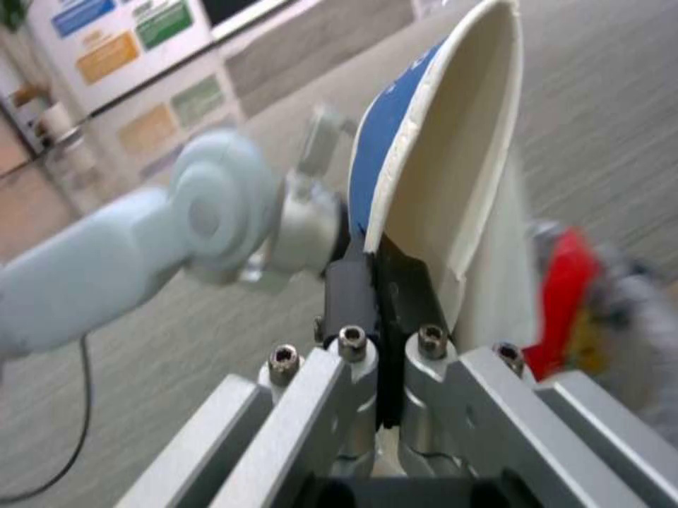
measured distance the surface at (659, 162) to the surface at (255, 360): 106.7 centimetres
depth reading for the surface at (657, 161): 83.5 centimetres
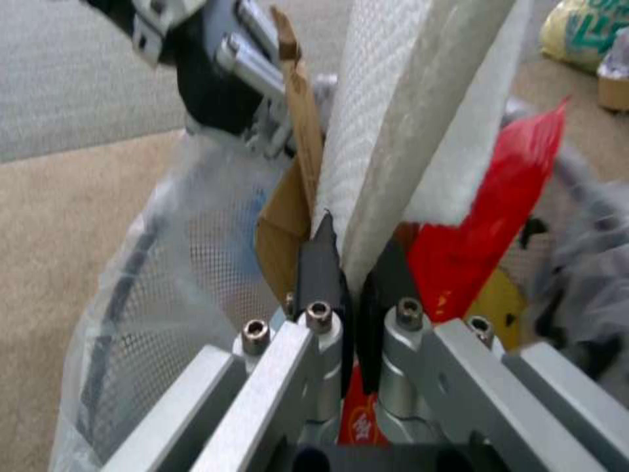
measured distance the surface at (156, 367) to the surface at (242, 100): 10.9 centimetres
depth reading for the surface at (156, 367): 16.2 centimetres
